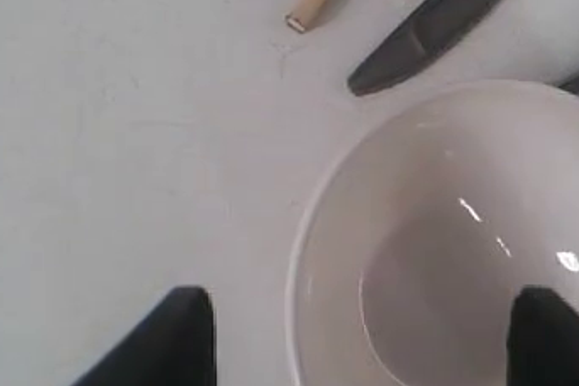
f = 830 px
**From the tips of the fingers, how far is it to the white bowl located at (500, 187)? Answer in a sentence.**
Distance from the claw tips to the white bowl located at (500, 187) is estimated at 5.2 inches.

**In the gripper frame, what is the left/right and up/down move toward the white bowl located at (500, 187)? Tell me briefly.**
Go 1.6 inches right and 1.2 inches down.

